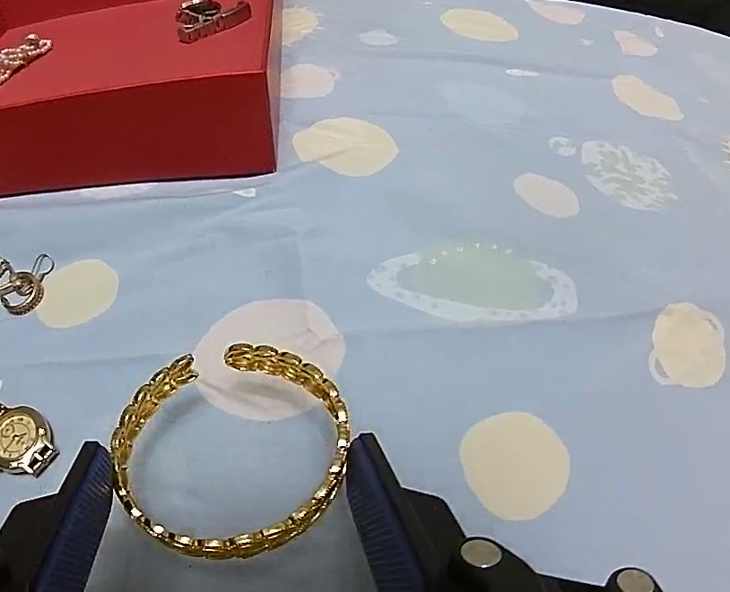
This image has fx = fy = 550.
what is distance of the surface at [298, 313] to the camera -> 0.182 m
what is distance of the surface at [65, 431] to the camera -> 0.148 m
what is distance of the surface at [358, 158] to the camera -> 0.234 m
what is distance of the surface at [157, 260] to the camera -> 0.194 m
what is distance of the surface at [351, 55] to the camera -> 0.296 m
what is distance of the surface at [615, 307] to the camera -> 0.190 m
